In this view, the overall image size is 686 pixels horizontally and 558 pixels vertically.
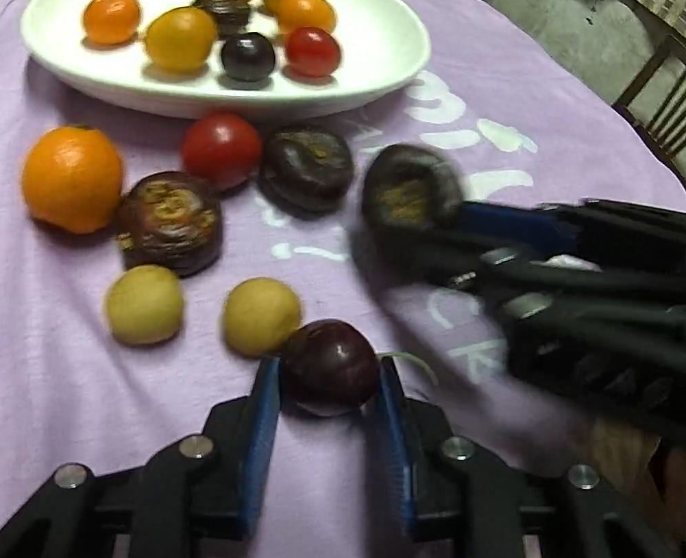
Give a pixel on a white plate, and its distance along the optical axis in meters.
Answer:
(393,53), 0.239 meters

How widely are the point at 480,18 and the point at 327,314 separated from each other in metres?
0.404

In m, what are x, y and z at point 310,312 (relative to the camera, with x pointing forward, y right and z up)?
(0.147, -0.011, -0.012)

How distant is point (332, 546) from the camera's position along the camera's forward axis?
10.2cm

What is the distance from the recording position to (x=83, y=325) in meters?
0.115

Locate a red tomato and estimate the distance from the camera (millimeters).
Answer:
(221,149), 147 millimeters

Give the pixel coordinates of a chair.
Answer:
(675, 114)

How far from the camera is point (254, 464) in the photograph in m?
0.079

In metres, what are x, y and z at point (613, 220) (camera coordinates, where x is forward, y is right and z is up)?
(0.127, 0.096, 0.020)

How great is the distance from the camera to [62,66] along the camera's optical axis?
0.132 metres

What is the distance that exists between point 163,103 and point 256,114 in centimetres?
3.9

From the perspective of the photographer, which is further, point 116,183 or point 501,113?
point 501,113

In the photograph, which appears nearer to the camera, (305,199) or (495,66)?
(305,199)

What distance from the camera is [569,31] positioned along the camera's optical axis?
46.60 inches

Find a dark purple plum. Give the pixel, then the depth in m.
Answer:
(332, 365), 0.108 m

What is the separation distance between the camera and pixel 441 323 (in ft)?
0.524

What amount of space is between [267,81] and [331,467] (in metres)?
0.185

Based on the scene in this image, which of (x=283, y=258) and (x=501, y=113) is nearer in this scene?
(x=283, y=258)

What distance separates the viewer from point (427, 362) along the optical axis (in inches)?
5.84

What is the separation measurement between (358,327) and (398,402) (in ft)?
0.174

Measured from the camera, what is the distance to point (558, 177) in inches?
9.57
